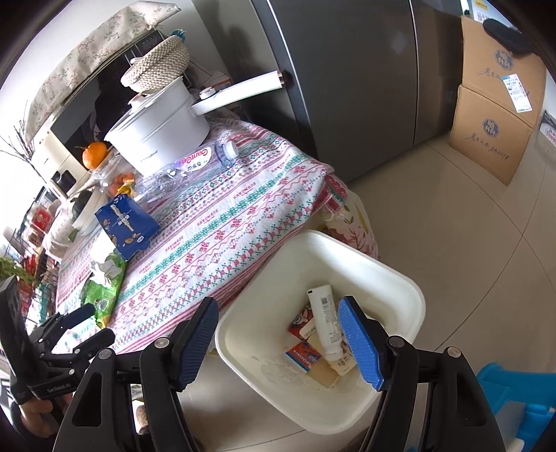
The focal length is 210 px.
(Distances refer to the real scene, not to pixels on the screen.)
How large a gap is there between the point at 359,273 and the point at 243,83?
411mm

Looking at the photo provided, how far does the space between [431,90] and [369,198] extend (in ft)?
1.54

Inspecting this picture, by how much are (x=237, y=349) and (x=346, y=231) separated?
9.88 inches

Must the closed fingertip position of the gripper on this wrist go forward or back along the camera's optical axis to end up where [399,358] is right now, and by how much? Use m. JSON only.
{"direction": "back", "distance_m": 0.068}

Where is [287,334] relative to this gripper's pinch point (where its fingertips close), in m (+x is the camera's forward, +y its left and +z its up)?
(0.320, -0.016, -0.164)

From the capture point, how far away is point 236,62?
52.0cm

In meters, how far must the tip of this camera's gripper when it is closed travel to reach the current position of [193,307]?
0.17

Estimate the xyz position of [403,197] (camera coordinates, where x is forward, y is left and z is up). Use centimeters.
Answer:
(57.3, -38.6, 14.7)

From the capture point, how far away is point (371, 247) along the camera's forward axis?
0.39m

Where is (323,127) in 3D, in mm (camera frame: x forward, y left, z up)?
(425, -99, 265)

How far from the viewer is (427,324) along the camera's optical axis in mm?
398

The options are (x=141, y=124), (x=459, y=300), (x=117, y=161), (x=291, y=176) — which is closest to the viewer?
(x=291, y=176)

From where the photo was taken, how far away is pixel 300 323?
1.472ft

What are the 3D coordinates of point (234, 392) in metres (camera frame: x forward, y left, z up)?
(0.451, 0.117, -0.383)

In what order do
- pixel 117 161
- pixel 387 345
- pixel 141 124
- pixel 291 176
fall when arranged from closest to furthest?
pixel 387 345 → pixel 291 176 → pixel 141 124 → pixel 117 161

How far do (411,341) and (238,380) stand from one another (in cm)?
44.2

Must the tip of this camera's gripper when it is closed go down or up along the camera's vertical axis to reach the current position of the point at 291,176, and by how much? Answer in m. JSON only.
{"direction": "up", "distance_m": 0.128}

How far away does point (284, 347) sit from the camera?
0.43 m

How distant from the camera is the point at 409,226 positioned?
1.729 feet

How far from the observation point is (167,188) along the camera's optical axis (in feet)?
1.17

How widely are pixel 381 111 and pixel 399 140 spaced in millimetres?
167

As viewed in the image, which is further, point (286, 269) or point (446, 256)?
point (446, 256)

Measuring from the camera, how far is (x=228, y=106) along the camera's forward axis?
0.60 metres

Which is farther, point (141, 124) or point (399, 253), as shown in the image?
point (399, 253)

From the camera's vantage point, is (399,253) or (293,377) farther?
(399,253)

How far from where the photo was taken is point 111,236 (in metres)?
0.31

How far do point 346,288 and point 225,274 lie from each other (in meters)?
0.23
